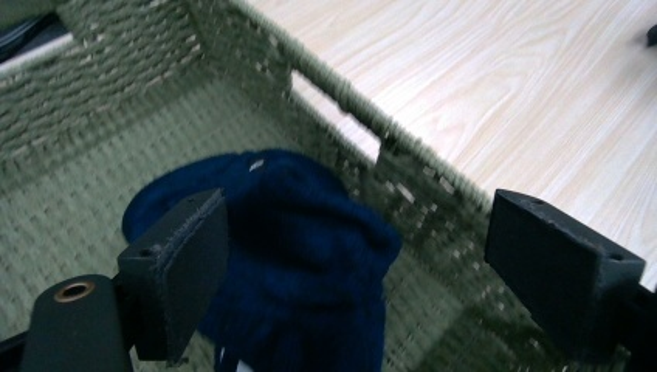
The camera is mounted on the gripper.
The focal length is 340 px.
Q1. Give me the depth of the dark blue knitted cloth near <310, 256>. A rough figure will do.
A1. 15 centimeters, roughly.

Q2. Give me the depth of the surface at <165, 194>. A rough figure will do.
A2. 19 centimeters, roughly.

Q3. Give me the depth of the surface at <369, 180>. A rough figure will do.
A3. 22 centimeters, roughly.

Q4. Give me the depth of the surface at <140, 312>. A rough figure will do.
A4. 6 centimeters, roughly.

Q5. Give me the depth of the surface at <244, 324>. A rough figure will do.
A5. 14 centimeters, roughly.

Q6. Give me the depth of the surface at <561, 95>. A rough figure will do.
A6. 34 centimeters, roughly.

